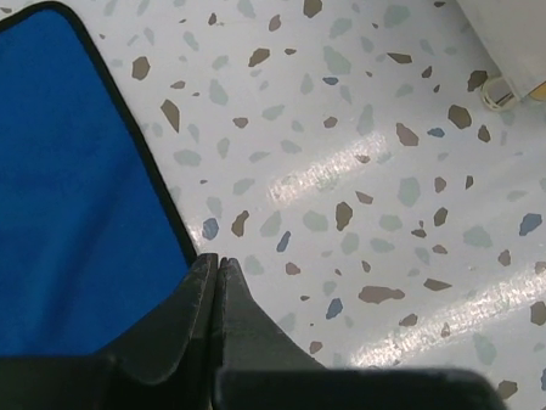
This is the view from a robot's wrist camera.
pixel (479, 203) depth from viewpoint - 0.341 metres
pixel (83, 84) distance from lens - 0.351 metres
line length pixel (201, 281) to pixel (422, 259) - 0.255 metres
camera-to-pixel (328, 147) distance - 0.347 metres
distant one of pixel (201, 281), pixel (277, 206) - pixel (277, 206)
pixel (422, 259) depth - 0.339 metres
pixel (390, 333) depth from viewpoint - 0.335 metres
